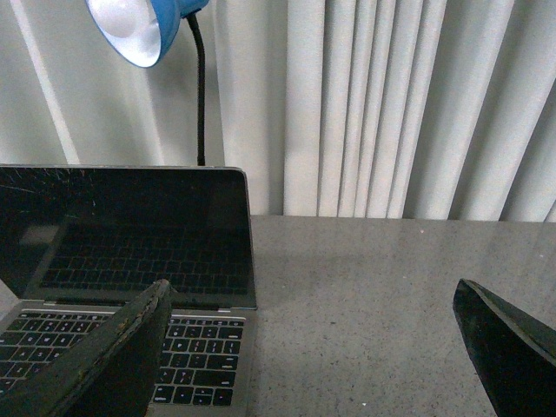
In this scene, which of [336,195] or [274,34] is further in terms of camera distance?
[336,195]

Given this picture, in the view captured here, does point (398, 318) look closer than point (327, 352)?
No

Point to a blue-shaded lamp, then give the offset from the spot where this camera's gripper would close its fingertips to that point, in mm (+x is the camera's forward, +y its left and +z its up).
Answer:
(140, 26), offset (252, 150, 214)

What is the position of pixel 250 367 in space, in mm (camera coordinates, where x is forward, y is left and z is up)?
(355, 29, -160)

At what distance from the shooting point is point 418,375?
35.3 cm

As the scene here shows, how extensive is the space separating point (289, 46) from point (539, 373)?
0.491m

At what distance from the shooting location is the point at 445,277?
1.572 feet

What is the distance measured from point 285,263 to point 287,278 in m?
0.032

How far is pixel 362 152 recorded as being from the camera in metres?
0.551

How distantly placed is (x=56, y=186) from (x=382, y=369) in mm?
366

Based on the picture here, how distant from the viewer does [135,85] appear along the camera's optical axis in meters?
0.536

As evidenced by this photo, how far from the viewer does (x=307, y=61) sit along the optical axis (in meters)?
0.472

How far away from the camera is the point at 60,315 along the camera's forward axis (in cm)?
41.9

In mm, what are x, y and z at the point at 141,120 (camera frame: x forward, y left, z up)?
(572, 228, 153)

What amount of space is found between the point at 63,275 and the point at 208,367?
0.199m

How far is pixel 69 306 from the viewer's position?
0.433m

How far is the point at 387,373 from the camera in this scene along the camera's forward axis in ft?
1.163

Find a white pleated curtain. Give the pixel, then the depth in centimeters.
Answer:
(391, 104), 50.3 centimeters

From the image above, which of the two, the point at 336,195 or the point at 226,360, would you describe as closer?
the point at 226,360
